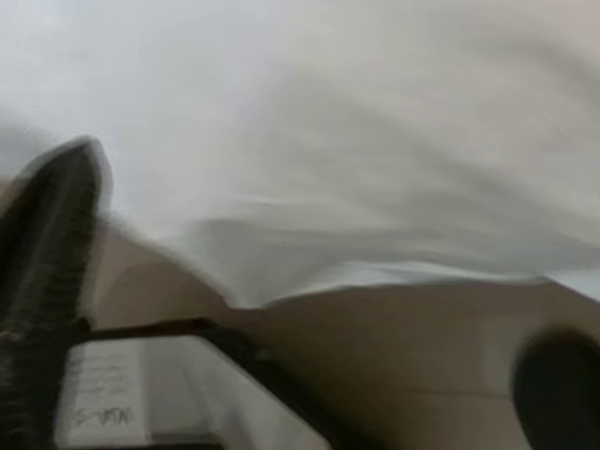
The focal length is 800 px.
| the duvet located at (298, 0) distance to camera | 29.3cm |
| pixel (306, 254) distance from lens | 38.2cm |
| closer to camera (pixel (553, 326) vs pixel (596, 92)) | Pixel (596, 92) |
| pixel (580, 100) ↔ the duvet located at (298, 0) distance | 10.6cm |
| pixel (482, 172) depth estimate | 30.4cm |
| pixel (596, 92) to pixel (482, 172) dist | 5.2cm |
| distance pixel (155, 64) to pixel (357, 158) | 9.3cm |
